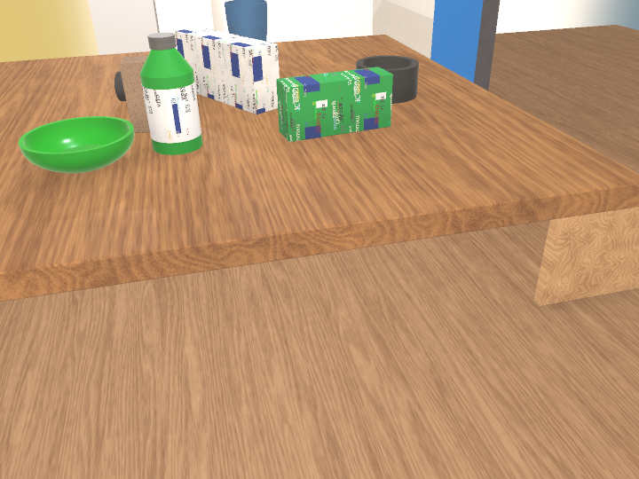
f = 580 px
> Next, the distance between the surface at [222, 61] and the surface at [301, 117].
about 196 mm
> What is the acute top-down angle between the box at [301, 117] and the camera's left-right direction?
about 21 deg
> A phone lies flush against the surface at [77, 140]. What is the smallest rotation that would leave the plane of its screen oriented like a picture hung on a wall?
about 50 deg
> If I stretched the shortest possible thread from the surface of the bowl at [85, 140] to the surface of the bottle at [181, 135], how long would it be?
about 18 mm
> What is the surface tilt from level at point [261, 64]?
about 90 deg
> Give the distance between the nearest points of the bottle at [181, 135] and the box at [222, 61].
about 112 mm
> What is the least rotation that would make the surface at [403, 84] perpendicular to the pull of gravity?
about 90 deg
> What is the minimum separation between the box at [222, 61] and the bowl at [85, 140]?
about 183 mm
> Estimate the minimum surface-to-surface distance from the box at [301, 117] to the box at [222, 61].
about 80 mm
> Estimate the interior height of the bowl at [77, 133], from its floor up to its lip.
about 28 mm
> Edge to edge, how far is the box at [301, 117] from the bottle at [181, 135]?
about 99 mm
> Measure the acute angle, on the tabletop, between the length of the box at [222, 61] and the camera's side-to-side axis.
about 47 deg
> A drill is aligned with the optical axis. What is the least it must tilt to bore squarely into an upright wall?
about 30 deg
